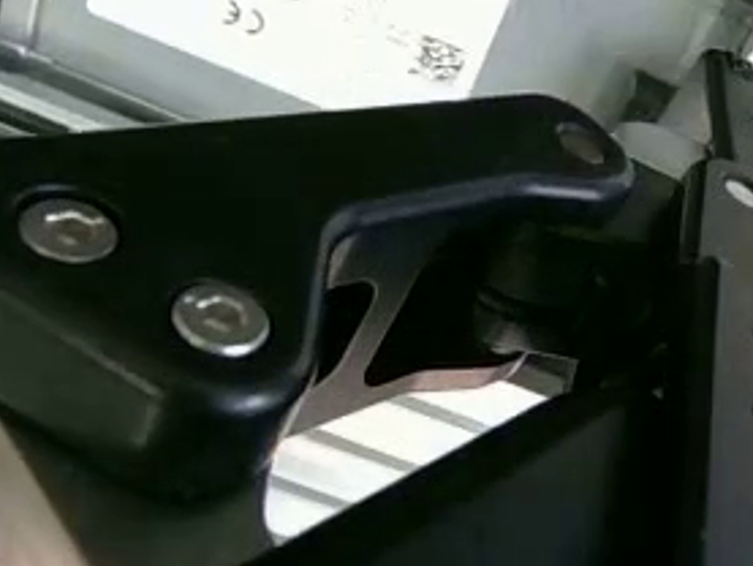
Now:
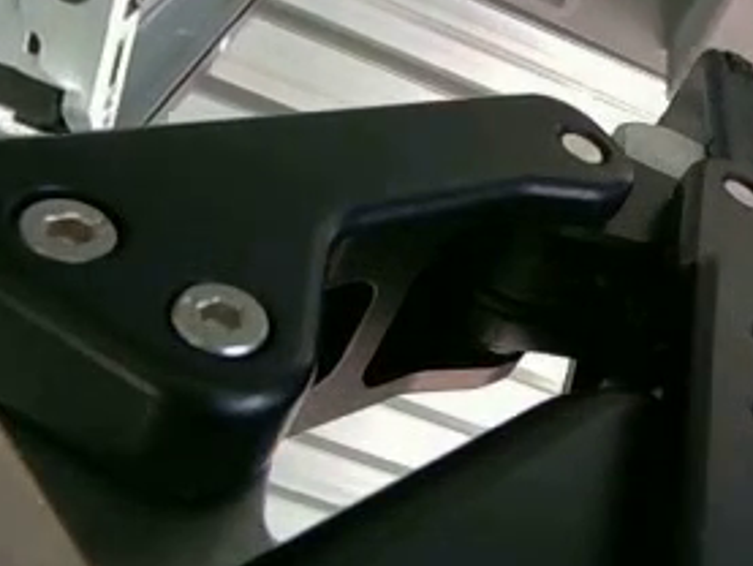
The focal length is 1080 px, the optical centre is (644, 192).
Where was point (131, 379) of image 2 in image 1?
on the gripper
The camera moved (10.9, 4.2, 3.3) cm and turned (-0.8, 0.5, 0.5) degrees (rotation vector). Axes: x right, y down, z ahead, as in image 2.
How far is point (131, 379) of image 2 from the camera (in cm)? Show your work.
Same point in image 1: it moves with the camera, so can't triangulate
Depth: about 6.8 cm
